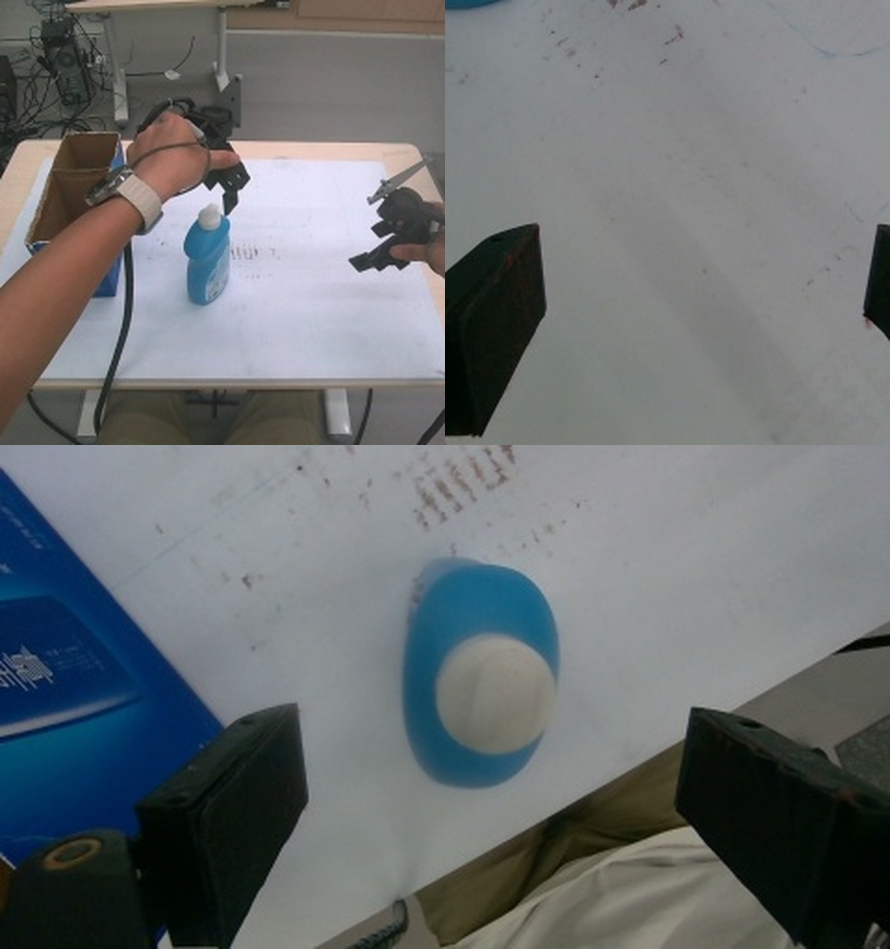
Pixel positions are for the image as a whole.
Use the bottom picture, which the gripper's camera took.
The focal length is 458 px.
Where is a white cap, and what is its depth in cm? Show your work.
Location: (483, 687)
Edges: (436, 695), (553, 695)
Size in pixels = 553 - 436 = 117 px
Real size: about 3.1 cm
Distance = focal length * real size / size in pixels = 458 * 3.1 / 117 = 12.1 cm
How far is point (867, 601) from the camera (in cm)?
33.2
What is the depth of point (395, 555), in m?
0.290
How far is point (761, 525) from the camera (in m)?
0.308
